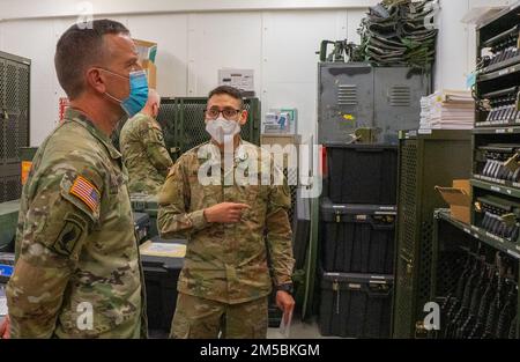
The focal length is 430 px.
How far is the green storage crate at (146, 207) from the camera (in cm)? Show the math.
Edge pixels: (149, 194), (149, 237)
Real span ≈ 30.3 cm
Span in pixels = 237 - 194 = 43 px
Depth = focal length × real span / span in pixels = 430 × 30.3 / 43 = 303.0 cm
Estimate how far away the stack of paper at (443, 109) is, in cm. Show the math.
Edge pixels: (420, 111), (474, 111)
Real span ≈ 28.4 cm
Span in pixels = 474 - 420 = 54 px
Depth = focal length × real span / span in pixels = 430 × 28.4 / 54 = 226.1 cm
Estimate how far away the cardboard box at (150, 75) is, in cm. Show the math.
Edge pixels: (144, 59), (155, 89)
Real span ≈ 32.8 cm
Span in pixels = √((155 - 144)² + (89 - 59)²) = 32 px
Depth = focal length × real span / span in pixels = 430 × 32.8 / 32 = 440.7 cm
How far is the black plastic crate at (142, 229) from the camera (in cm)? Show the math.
Edge pixels: (137, 212), (141, 243)
Real span ≈ 19.7 cm
Span in pixels = √((141 - 137)² + (243 - 212)²) = 31 px
Depth = focal length × real span / span in pixels = 430 × 19.7 / 31 = 273.3 cm
